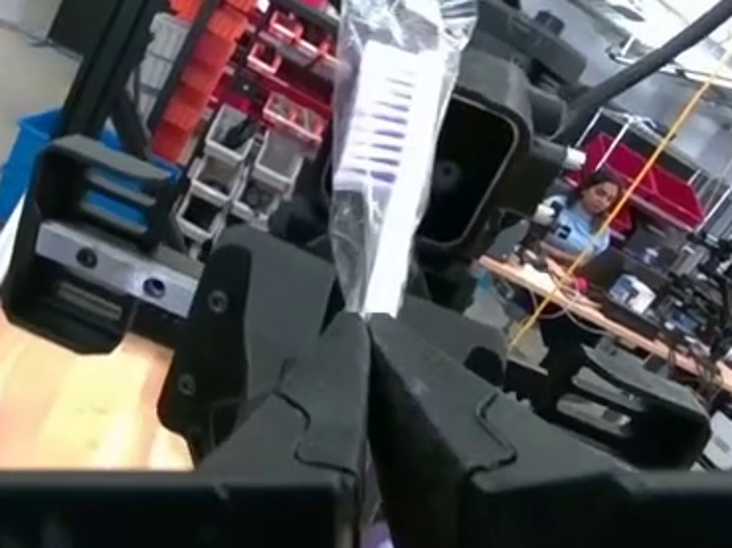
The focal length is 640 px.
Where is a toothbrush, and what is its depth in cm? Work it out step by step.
Location: (398, 109)
Edge pixels: (334, 168), (425, 188)
Apparent size = sqrt((425 - 334)^2 + (188 - 168)^2) = 93 px
Physical size ≈ 1.8 cm
Depth = focal length * physical size / apparent size = 640 * 1.8 / 93 = 12.4 cm
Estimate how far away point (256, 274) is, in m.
0.151
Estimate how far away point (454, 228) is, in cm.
18.1
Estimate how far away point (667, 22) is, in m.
4.568
